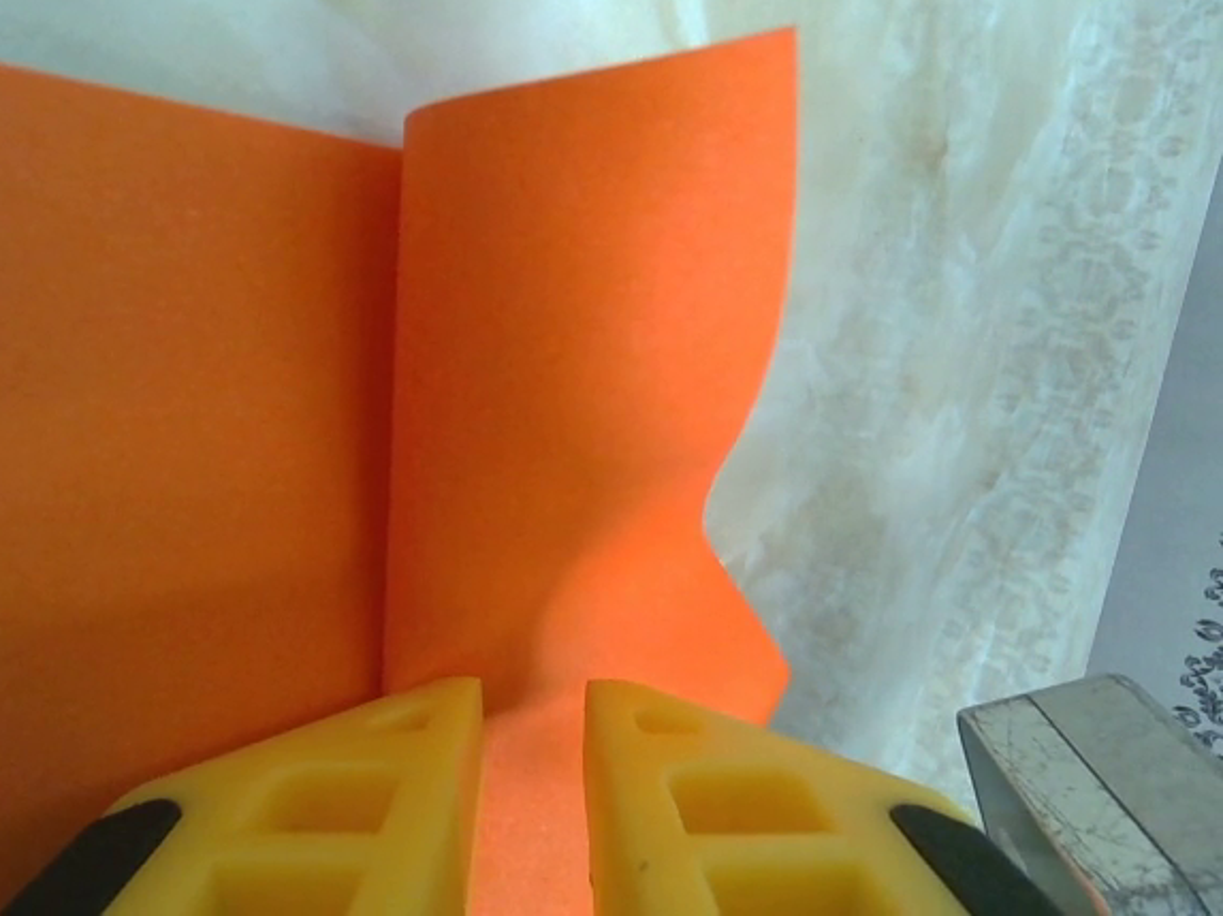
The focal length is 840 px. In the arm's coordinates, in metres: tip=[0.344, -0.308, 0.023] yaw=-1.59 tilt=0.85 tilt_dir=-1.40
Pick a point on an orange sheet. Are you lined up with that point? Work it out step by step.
Orange sheet: pixel (129, 297)
Where the gripper would land, going straight down: (519, 709)
Gap right in the picture ≈ -0.034 m
Gap up in the picture ≈ 0.050 m
Picture right, in the arm's axes = (cos(yaw), sin(yaw)) = (cos(-1.59), sin(-1.59)) = (-0.019, -1.000)
Picture up, in the arm's axes = (-sin(yaw), cos(yaw)) = (1.000, -0.019)
Move = gap right × picture right + gap up × picture up = -0.034 × (-0.019, -1.000) + 0.050 × (1.000, -0.019) = (0.051, 0.033) m
Target = tip + move = (0.344, -0.308) + (0.051, 0.033) = (0.395, -0.275) m
Length of the move = √(0.051² + 0.033²) = 0.061 m
Lined up (within 0.02 m)? 0.061 ≥ 0.02, so no
